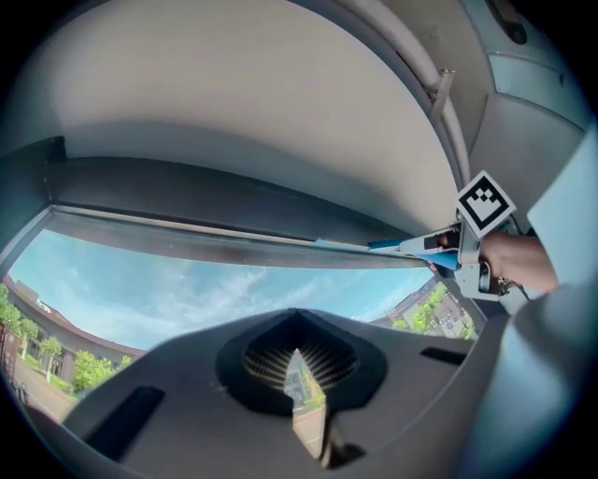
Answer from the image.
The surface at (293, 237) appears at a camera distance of 0.23 m.
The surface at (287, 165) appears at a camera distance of 0.21 m.
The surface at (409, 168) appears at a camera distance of 0.26 m.
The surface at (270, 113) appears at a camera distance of 0.15 m.
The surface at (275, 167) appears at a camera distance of 0.20 m.
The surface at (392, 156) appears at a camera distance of 0.23 m.
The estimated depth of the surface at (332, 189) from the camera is 0.25 m.
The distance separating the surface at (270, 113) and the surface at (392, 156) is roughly 0.25 m.
